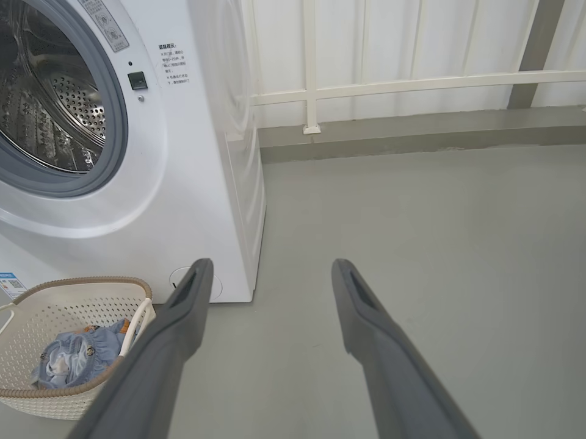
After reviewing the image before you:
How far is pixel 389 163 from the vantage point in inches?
42.23

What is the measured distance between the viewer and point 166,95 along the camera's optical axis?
36.3 cm

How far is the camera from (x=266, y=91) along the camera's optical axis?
45.30 inches

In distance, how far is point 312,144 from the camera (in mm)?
1132

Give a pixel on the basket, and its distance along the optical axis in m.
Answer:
(56,305), 0.533 m

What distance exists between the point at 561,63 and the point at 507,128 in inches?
12.60

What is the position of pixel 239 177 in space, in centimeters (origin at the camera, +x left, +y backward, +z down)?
(9.4, -52.6, -7.4)

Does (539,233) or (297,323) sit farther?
(539,233)

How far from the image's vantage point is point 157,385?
0.198 ft

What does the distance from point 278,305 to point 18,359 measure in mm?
475

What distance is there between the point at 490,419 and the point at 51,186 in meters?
0.75

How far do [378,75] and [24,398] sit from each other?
128.4 cm

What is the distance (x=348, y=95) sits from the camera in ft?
3.77

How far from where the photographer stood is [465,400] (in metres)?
0.45

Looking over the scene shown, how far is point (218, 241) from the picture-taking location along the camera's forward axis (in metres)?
0.50

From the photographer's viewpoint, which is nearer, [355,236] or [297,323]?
[297,323]

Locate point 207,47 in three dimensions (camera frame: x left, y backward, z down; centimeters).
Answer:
(10.7, -36.8, -21.7)

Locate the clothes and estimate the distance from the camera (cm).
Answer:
(80, 360), 43.2 cm

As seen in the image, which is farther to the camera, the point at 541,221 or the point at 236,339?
the point at 541,221
